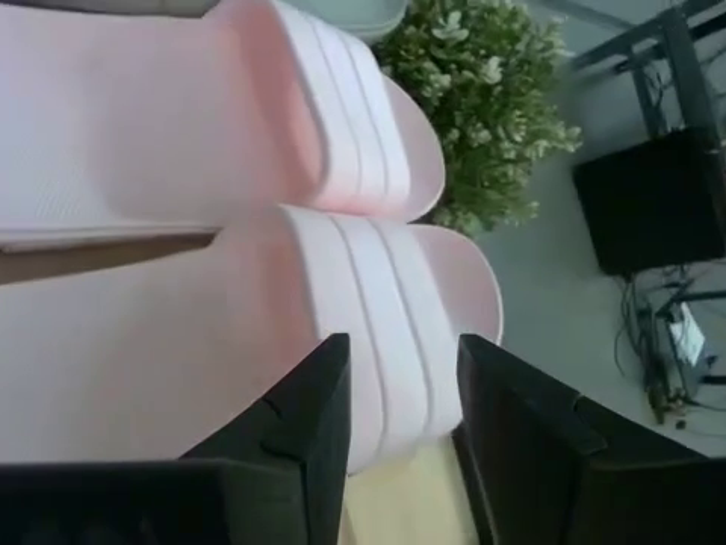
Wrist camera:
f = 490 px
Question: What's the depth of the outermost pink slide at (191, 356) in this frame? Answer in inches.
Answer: 8.6 in

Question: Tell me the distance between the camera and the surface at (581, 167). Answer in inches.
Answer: 101.6 in

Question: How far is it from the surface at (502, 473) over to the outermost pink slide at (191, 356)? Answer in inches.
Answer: 6.6 in

